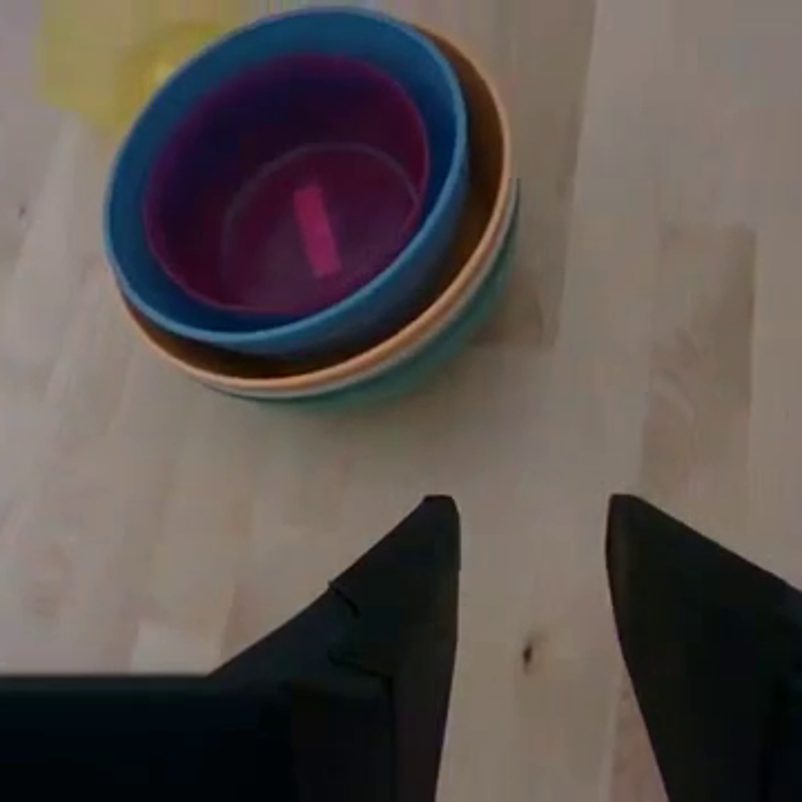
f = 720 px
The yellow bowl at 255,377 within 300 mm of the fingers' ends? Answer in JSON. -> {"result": true}
